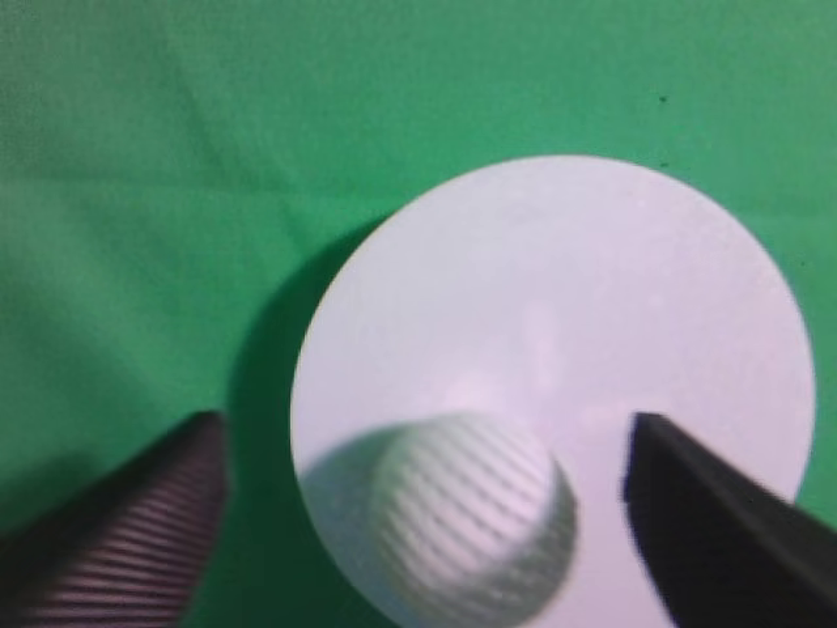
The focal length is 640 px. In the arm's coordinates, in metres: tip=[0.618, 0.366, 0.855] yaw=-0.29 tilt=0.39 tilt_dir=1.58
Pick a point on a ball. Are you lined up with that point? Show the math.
Ball: at (474, 517)
Going straight down, the gripper lands at: (430, 461)
Offset right in the picture ≈ 0.009 m
Offset up in the picture ≈ -0.005 m
Picture right, in the arm's axes = (cos(yaw), sin(yaw)) = (cos(-0.29), sin(-0.29)) = (0.958, -0.286)
Picture up, in the arm's axes = (-sin(yaw), cos(yaw)) = (0.286, 0.958)
Move = offset right * picture right + offset up * picture up = 0.009 * (0.958, -0.286) + (-0.005) * (0.286, 0.958) = (0.007, -0.007) m
Target = tip + move = (0.618, 0.366) + (0.007, -0.007) = (0.625, 0.359) m
Distance to move = sqrt(0.007^2 + (-0.007)^2) = 0.010 m
Lined up (within 0.02 m)? 0.010 < 0.02, so yes
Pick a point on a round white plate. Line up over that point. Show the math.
Round white plate: at (615, 301)
Going straight down, the gripper lands at: (430, 461)
Offset right in the picture ≈ 0.039 m
Offset up in the picture ≈ 0.029 m
Picture right, in the arm's axes = (cos(yaw), sin(yaw)) = (cos(-0.29), sin(-0.29)) = (0.958, -0.286)
Picture up, in the arm's axes = (-sin(yaw), cos(yaw)) = (0.286, 0.958)
Move = offset right * picture right + offset up * picture up = 0.039 * (0.958, -0.286) + 0.029 * (0.286, 0.958) = (0.046, 0.017) m
Target = tip + move = (0.618, 0.366) + (0.046, 0.017) = (0.664, 0.383) m
Distance to move = sqrt(0.046^2 + 0.017^2) = 0.049 m
Lined up before moving (within 0.02 m)? 0.049 >= 0.02, so no
